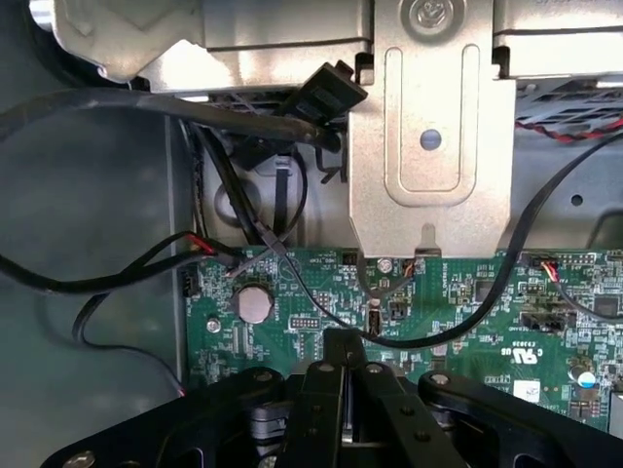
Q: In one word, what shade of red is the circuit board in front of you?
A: Green
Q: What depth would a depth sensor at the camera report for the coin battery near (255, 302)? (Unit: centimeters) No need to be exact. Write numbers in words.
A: Twenty-one centimetres.
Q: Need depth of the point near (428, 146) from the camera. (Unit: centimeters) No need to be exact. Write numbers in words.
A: Eleven centimetres.
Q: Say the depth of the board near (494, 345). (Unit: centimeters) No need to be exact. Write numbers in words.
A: Twenty centimetres.
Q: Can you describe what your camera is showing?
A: A black gripper is in front of the inside of an electronic device, with a circuit board, metal parts and several cables.
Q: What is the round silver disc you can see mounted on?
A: The circuit board
